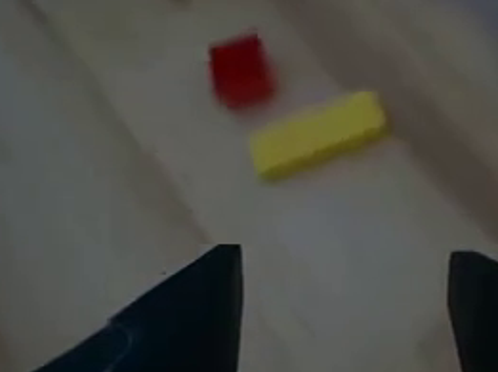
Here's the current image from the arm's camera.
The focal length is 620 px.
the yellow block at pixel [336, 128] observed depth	32.8 cm
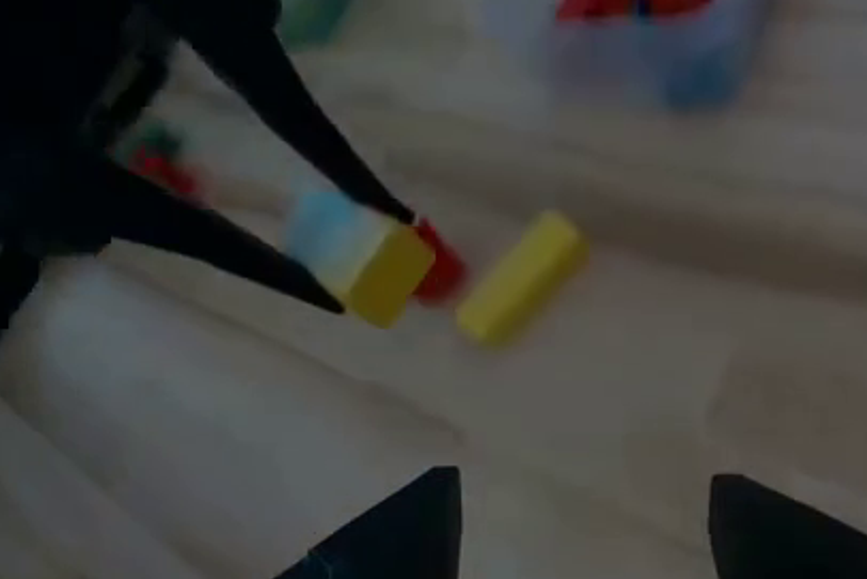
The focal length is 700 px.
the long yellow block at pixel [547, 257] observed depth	34.3 cm
